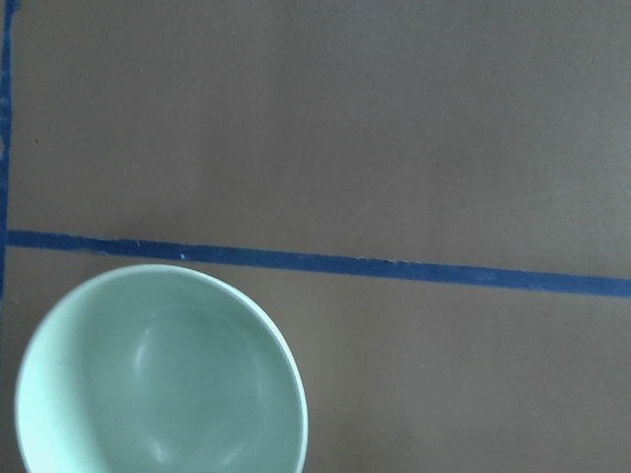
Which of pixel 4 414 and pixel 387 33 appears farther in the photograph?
pixel 4 414

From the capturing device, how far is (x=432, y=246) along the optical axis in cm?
24.8

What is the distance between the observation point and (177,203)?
25.9 centimetres

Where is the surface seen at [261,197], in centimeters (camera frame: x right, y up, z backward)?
(-3.1, 2.1, -25.5)

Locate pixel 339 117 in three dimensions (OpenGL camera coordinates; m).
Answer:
(0.013, 0.064, -0.250)

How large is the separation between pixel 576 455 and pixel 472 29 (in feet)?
0.775

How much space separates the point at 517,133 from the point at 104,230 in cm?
23.6

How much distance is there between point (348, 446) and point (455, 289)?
0.106 metres

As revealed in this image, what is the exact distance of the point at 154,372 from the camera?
9.93 inches

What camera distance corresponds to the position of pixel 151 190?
0.853 ft

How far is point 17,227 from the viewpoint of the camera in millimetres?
267

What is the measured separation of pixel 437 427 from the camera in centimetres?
25.0

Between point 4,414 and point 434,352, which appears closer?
point 434,352

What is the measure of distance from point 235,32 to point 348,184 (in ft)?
0.349

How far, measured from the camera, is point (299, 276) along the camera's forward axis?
25.4 centimetres

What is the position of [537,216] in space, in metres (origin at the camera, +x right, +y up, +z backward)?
(0.118, 0.010, -0.243)

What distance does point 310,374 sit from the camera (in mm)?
255

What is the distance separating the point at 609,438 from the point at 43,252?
0.332 meters

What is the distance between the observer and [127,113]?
0.853 feet

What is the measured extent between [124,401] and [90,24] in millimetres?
214

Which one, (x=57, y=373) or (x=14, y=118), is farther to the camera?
(x=14, y=118)
